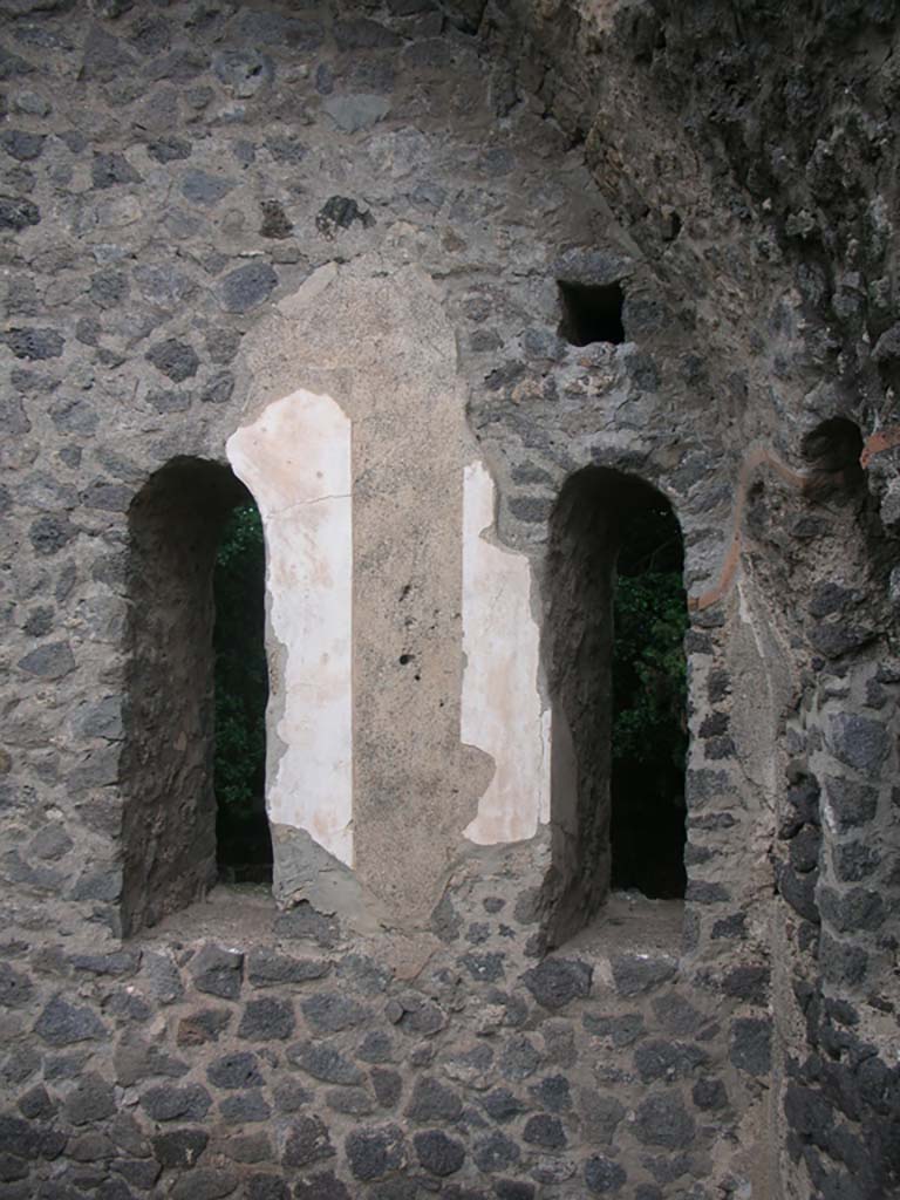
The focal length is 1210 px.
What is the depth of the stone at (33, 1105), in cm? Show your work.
Endpoints: (31, 1088), (47, 1120)
Physical size ≈ 10.2 cm
Size in pixels = √((47 - 31)² + (1120 - 1088)²) = 36 px
Distance from the camera = focal length · physical size / size in pixels = 1210 · 10.2 / 36 = 342.8 cm
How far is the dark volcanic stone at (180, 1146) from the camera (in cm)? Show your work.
Endpoints: (152, 1143), (208, 1143)
Physical size ≈ 16.0 cm
Size in pixels = 208 - 152 = 56 px
Distance from the camera = focal length · physical size / size in pixels = 1210 · 16.0 / 56 = 345.7 cm
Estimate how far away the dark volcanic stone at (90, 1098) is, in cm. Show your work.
Endpoints: (90, 1072), (90, 1122)
Physical size ≈ 13.9 cm
Size in pixels = 1122 - 1072 = 50 px
Distance from the camera = focal length · physical size / size in pixels = 1210 · 13.9 / 50 = 336.4 cm
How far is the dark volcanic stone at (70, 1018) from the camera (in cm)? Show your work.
Endpoints: (34, 1027), (105, 1028)
Physical size ≈ 20.7 cm
Size in pixels = √((105 - 34)² + (1028 - 1027)²) = 71 px
Distance from the camera = focal length · physical size / size in pixels = 1210 · 20.7 / 71 = 352.8 cm
